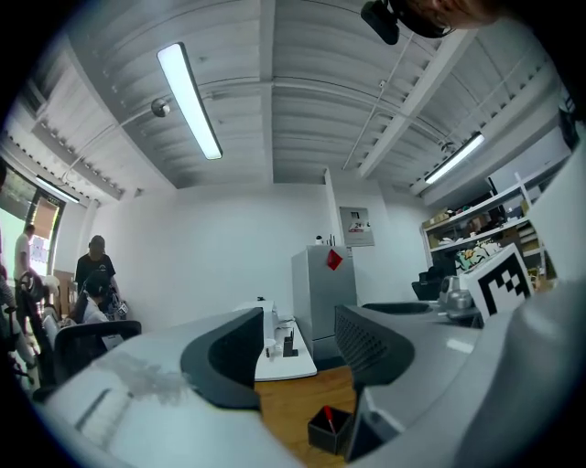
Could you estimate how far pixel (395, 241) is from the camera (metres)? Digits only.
1.8
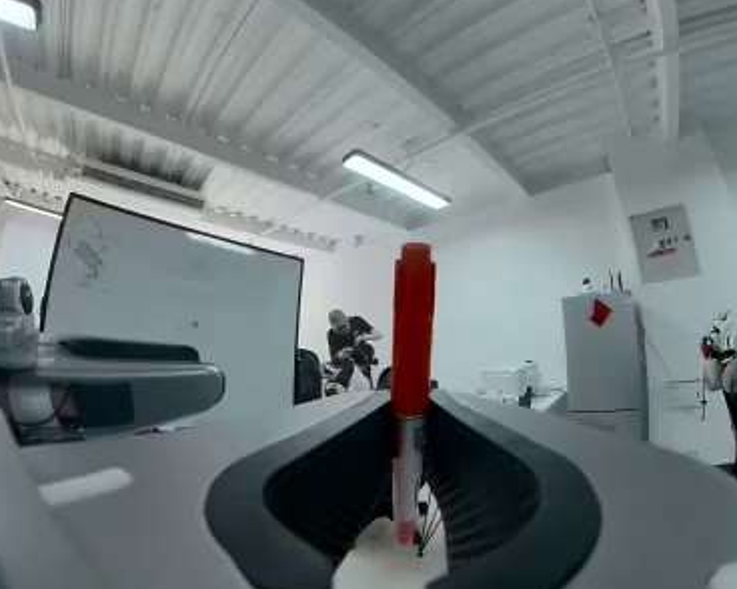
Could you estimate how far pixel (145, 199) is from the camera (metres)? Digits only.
2.8
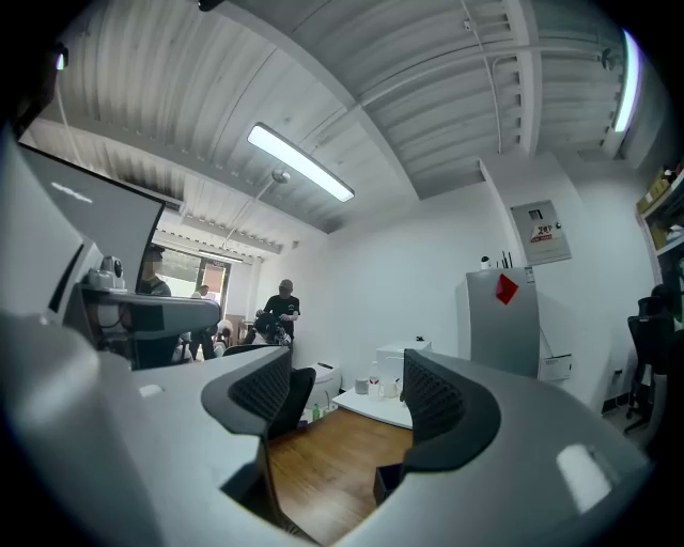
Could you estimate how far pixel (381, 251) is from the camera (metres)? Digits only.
2.1
